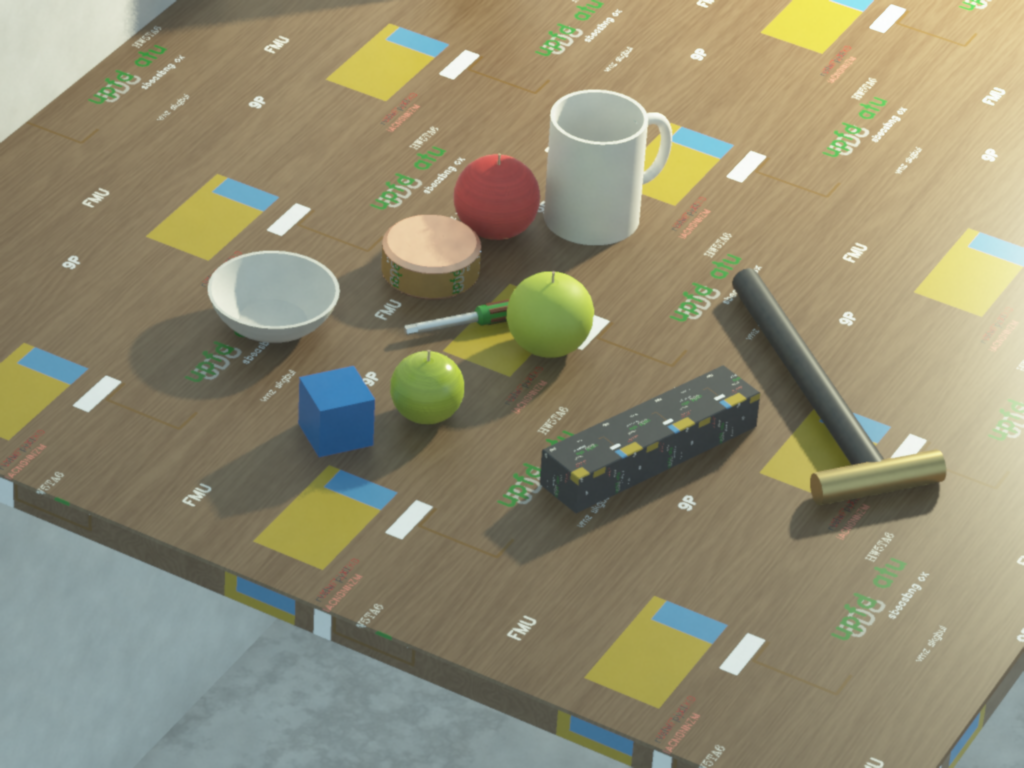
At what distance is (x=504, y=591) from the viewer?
3.23m

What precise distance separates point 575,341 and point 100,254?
1.416 ft

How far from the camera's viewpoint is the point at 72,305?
350.2 cm

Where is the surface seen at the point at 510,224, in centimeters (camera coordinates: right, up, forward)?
(-0.1, 13.9, 357.6)

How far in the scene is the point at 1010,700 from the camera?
14.964 ft

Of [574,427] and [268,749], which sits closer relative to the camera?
[574,427]

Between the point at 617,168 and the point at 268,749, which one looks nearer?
the point at 617,168

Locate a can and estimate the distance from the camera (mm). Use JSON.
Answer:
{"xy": [431, 257], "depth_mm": 3525}

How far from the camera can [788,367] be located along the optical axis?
136.40 inches

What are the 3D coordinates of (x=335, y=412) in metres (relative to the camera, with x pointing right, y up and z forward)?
(-0.143, -0.023, 3.333)

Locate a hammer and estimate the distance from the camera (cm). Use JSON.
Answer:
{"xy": [834, 411], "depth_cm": 340.1}

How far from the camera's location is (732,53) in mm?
3871

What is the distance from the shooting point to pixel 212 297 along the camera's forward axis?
11.353 feet

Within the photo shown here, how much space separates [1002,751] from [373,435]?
1.35 metres

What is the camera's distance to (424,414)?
336.9cm

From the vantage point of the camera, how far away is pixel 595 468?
330.3 centimetres

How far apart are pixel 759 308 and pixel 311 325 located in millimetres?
386

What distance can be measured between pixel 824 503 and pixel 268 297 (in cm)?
52.6

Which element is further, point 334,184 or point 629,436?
point 334,184
